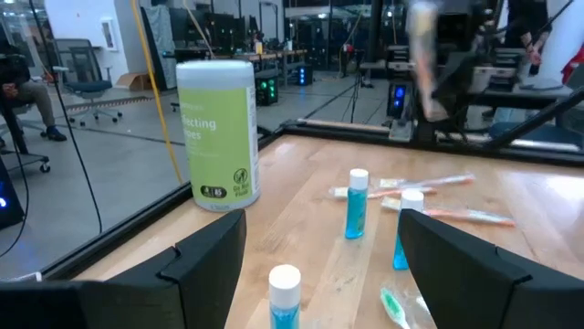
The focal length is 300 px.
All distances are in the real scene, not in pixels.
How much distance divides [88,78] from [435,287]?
211.36 inches

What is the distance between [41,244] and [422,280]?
7.362 ft

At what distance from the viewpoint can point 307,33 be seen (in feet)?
18.413

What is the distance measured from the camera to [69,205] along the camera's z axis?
209.4cm

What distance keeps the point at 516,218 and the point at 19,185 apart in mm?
3170

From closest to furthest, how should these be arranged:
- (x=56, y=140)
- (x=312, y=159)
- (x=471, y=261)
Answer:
1. (x=471, y=261)
2. (x=312, y=159)
3. (x=56, y=140)

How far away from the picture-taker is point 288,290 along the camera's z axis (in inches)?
7.78

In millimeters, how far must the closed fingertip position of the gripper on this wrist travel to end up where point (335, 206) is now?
362

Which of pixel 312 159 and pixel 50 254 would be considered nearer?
pixel 312 159

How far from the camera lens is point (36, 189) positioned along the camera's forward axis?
7.571ft

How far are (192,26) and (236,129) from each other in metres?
4.469

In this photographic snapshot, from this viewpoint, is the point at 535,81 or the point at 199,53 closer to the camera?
the point at 535,81

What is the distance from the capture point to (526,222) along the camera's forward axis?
42.2cm

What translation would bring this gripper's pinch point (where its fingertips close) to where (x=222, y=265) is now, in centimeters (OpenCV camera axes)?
(-3.0, 0.8, -2.8)

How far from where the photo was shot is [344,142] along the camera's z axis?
2.480ft

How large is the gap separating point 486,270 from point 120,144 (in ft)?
12.397

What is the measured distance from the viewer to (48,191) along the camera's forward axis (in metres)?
2.293

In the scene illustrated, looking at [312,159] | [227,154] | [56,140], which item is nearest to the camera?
[227,154]

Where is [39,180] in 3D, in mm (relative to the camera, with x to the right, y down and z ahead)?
(-2140, 111, 2458)

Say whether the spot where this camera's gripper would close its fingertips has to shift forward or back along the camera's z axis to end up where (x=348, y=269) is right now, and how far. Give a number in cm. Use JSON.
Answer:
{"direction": "forward", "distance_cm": 22.7}

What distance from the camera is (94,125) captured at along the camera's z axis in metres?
3.972

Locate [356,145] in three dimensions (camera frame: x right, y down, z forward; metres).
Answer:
(0.154, -0.053, 0.733)

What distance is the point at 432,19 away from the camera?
1.297ft

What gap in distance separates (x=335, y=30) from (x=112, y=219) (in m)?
5.069

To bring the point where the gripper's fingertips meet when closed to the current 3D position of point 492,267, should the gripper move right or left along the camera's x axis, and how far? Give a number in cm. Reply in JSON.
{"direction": "right", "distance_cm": 3.3}

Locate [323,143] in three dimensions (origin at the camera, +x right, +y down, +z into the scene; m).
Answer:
(0.074, -0.061, 0.749)

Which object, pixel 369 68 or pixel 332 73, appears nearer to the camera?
pixel 369 68
